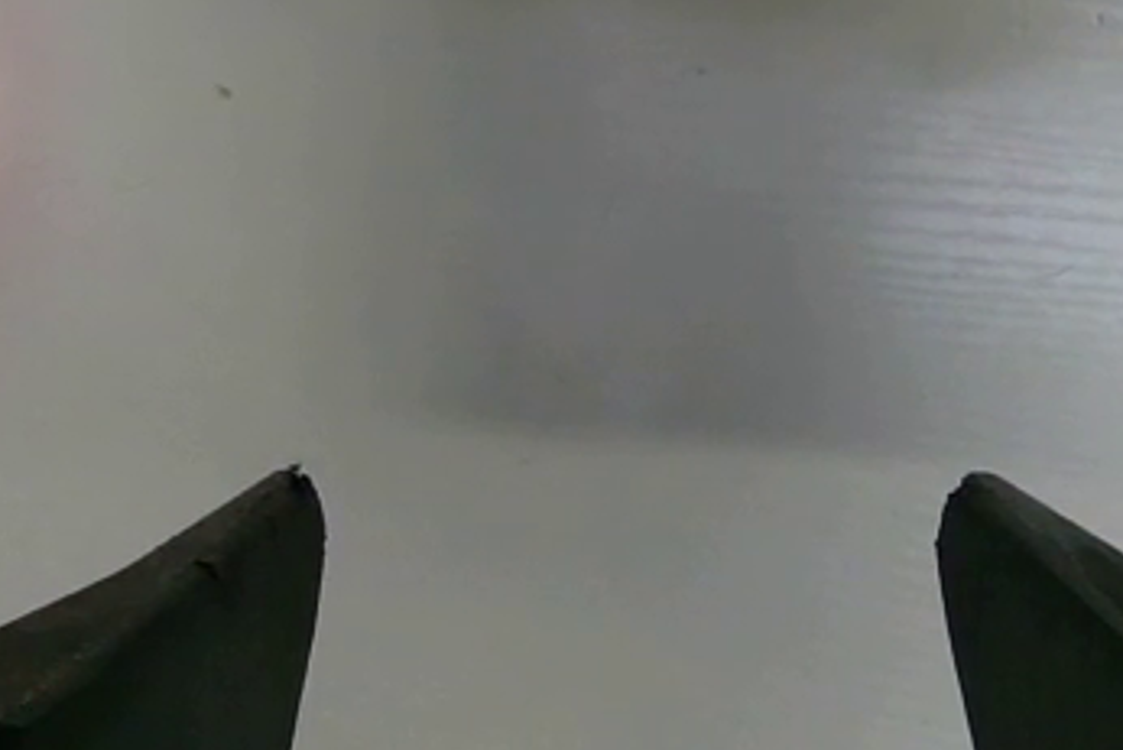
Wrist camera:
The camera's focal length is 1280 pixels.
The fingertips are 7.2cm off the table.
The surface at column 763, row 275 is 0.0cm above the table.
